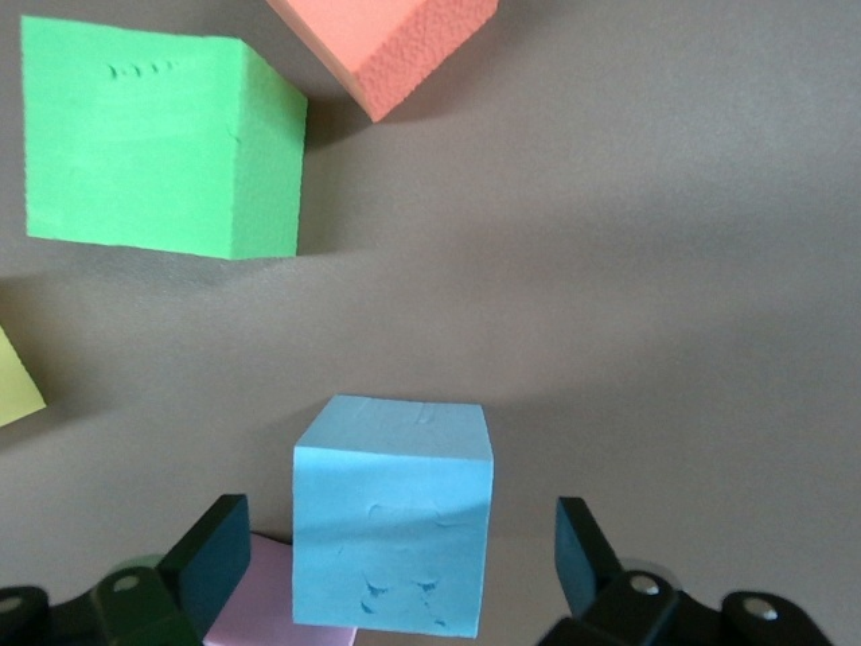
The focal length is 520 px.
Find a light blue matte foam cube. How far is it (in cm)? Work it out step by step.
Pixel: (393, 477)
Opposite edges: (294, 508), (487, 522)
Apparent span = √((487 - 294)² + (522 - 508)²) = 194 px
Actual span ≈ 5.9 cm
Depth = focal length · actual span / apparent span = 520 · 5.9 / 194 = 15.8 cm
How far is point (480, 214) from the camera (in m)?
0.20
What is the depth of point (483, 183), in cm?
20.2
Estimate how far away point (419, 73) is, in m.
0.18
